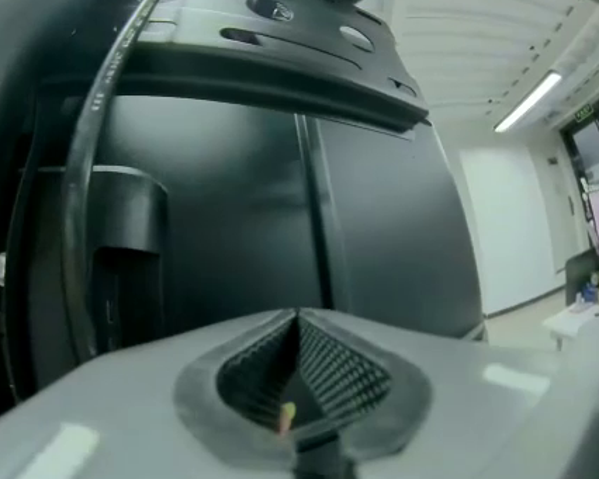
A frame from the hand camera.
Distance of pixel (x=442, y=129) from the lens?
250.6 centimetres
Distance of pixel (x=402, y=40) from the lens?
119.5 centimetres
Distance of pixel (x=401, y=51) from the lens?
131.4 centimetres
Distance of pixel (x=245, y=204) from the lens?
15.0 centimetres
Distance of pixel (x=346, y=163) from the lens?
19.4 centimetres
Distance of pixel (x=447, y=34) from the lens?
107.4 centimetres
